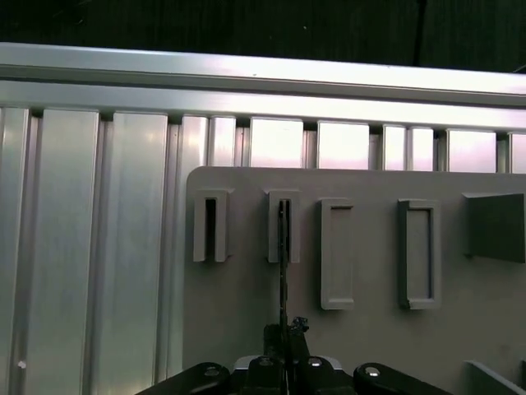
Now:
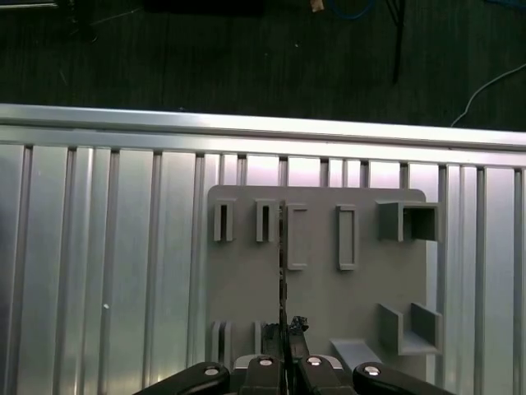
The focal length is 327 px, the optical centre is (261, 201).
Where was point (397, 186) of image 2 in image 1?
[493, 169]
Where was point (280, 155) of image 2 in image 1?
[305, 120]
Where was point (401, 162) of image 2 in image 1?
[498, 132]
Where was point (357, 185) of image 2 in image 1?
[430, 168]
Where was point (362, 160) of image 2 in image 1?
[436, 129]
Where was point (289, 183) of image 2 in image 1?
[320, 165]
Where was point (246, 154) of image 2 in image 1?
[250, 117]
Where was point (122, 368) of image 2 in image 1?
out of view
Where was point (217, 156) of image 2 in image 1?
[203, 120]
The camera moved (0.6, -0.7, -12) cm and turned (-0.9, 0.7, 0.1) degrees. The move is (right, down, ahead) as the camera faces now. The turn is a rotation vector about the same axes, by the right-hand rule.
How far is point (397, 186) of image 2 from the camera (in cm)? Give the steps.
Same point in image 1: (493, 169)
Lens distortion: small
Without the rotation = (493, 169) rotated by (0.9, -0.7, -0.1) degrees = (487, 164)
Shift in x = 487 - 397 = 90 px
Pixels from centre = 487 - 261 = 226 px
Depth = (focal length * move right - pixels from centre * move ahead) / shift = (327 * 0.6 - 226 * (-12)) / 90 = (196.2 - (-2712)) / 90 = 2908.2 / 90 = 32.3 cm
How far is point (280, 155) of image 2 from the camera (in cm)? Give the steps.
Same point in image 1: (305, 120)
Lens distortion: small
Without the rotation = (305, 120) rotated by (0.9, -0.7, -0.1) degrees = (301, 115)
Shift in y = 115 - 155 = -40 px
Pixels from centre = 115 - 201 = -86 px
Depth = (focal length * move down - pixels from centre * move ahead) / shift = (327 * (-0.7) - (-86) * (-12)) / (-40) = (-228.9 - 1032) / (-40) = -1260.9 / (-40) = 31.5 cm
